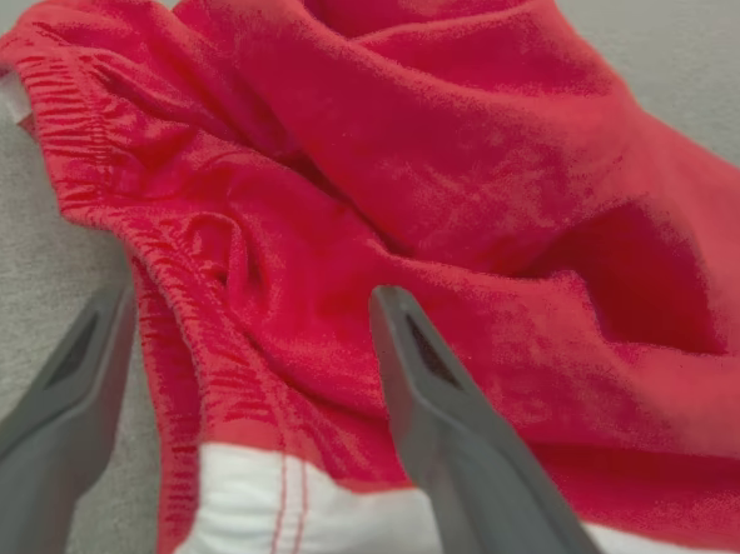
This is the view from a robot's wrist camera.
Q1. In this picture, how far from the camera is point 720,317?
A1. 15.3 cm.

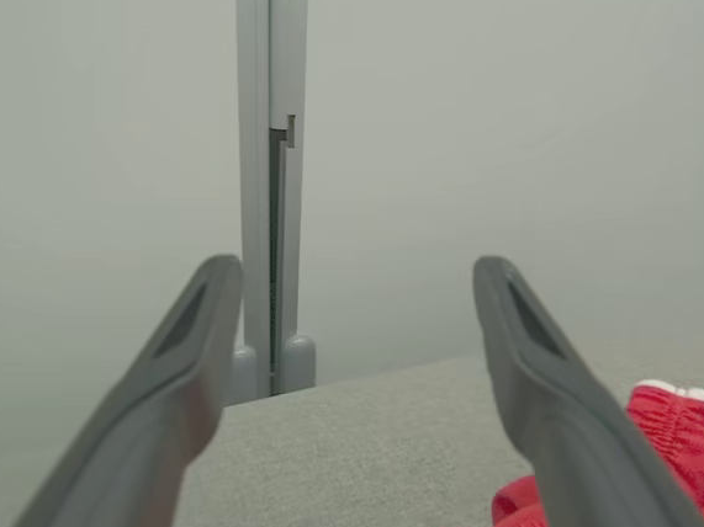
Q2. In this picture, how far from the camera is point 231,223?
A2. 62.5 cm.

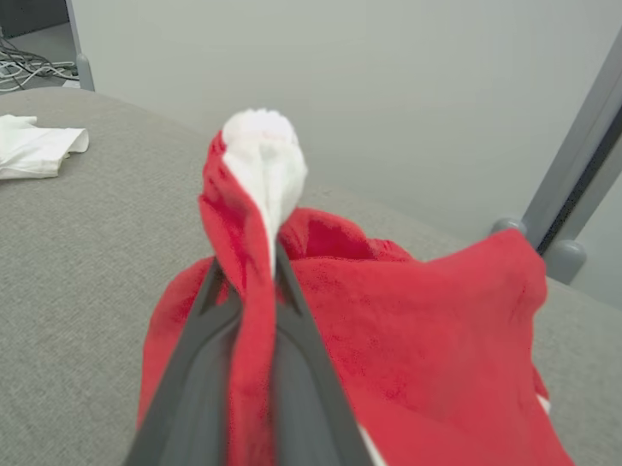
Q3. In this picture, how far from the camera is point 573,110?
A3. 48.6 cm.

